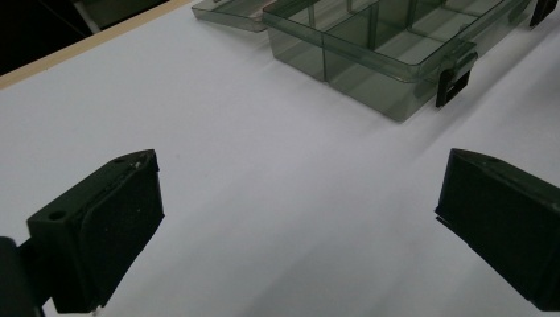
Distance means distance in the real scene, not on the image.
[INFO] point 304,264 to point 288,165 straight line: 5.9 centimeters
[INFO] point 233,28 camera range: 29.5 centimeters
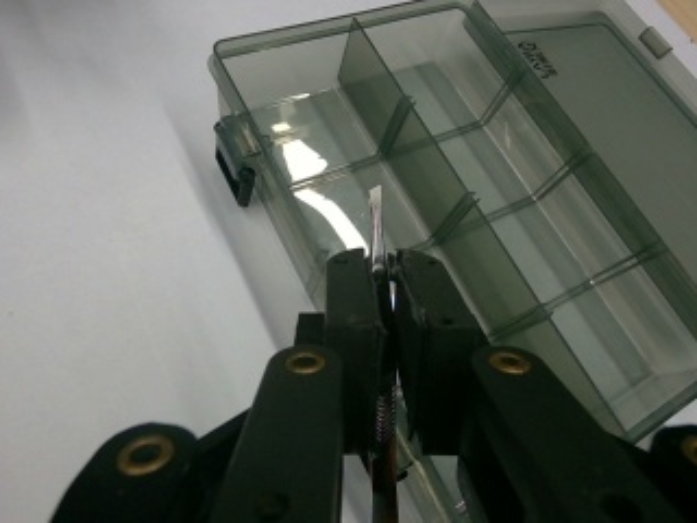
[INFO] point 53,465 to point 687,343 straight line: 26.4 centimeters
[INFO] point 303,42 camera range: 20.1 centimeters
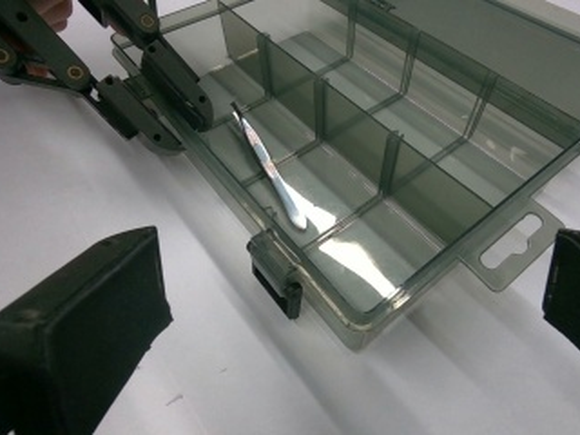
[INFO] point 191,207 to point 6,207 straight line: 9.1 centimeters
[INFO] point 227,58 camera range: 25.8 centimeters
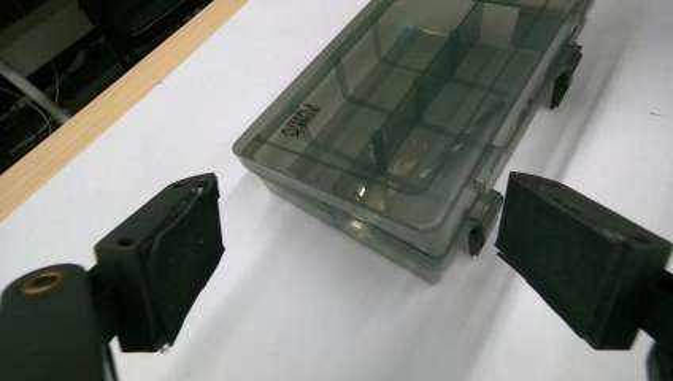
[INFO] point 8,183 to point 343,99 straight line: 34.5 centimeters
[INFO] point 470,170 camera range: 16.1 centimeters
